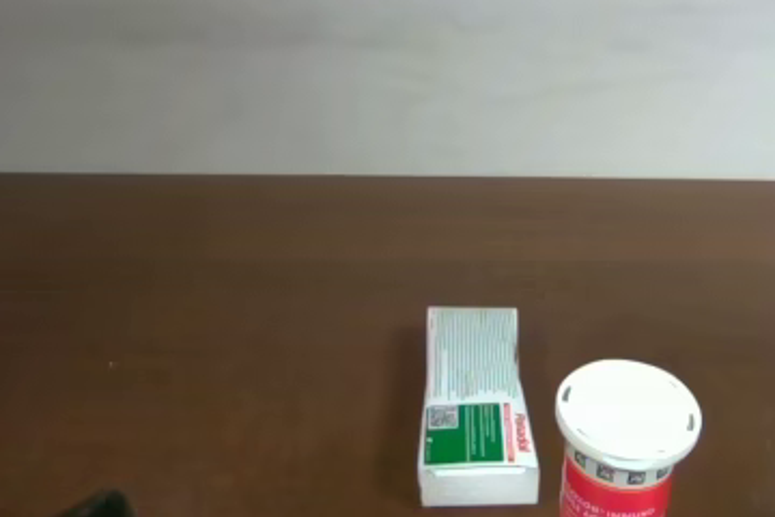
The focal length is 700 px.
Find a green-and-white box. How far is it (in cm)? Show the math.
Pixel: (478, 466)
Endpoints: (425, 407), (524, 407)
Size in pixels = 524 - 425 = 99 px
Real size ~ 4.5 cm
Distance = focal length * real size / size in pixels = 700 * 4.5 / 99 = 31.8 cm
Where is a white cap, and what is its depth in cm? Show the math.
Pixel: (627, 412)
Endpoints: (559, 387), (693, 441)
Size in pixels = sqrt((693 - 559)**2 + (441 - 387)**2) = 144 px
Real size ~ 3.3 cm
Distance = focal length * real size / size in pixels = 700 * 3.3 / 144 = 16.0 cm
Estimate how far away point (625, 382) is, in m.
0.170
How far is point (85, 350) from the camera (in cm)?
40.3
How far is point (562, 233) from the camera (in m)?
0.533
